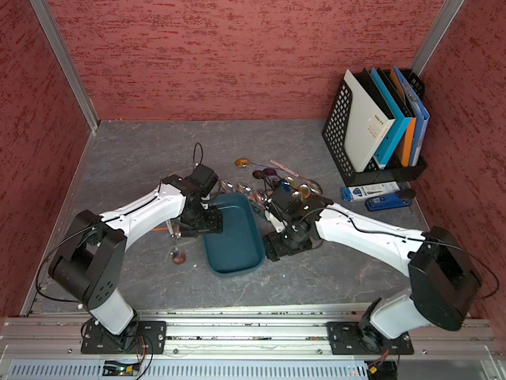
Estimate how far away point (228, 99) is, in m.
1.18
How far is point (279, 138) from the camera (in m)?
1.19
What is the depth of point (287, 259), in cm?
88.3
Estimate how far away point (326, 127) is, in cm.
115.5
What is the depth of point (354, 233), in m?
0.54
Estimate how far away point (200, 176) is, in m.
0.73
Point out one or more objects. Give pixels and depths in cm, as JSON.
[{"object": "white folder", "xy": [367, 122], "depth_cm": 87.2}, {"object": "purple iridescent spoon", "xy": [267, 171], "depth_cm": 107.7}, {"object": "copper bowl spoon", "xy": [179, 257], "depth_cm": 86.5}, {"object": "black mesh file rack", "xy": [338, 133], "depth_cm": 106.7}, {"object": "gold spoon at back", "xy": [244, 162], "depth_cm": 111.3}]
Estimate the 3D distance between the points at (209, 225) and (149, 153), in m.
0.46
